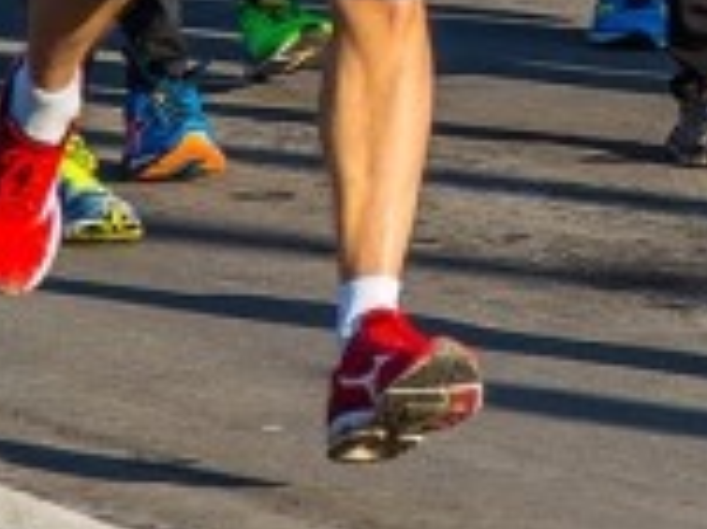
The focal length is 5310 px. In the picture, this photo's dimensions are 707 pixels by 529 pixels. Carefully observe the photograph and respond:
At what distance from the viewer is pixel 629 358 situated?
8.25 metres

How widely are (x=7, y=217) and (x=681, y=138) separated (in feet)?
7.40

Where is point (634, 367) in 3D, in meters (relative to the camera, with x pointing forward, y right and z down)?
(8.16, 0.43, 0.16)

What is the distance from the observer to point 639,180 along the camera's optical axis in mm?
10019

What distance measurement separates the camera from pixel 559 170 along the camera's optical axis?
1012cm

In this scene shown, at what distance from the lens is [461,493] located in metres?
7.18

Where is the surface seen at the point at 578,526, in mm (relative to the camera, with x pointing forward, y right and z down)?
(6991, 295, 345)

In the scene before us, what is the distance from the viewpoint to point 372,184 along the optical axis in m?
7.23

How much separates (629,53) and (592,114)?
878mm

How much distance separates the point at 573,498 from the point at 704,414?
2.20 feet

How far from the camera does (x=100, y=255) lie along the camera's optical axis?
29.6 ft

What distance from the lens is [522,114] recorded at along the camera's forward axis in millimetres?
10834

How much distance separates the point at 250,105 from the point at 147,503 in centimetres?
383

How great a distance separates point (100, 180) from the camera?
9632 millimetres

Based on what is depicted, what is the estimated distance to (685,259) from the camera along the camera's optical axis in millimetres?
9160

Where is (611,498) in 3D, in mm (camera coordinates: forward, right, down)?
(7184, 348, 316)

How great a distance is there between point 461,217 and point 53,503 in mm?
2670

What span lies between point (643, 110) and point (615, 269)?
186 cm
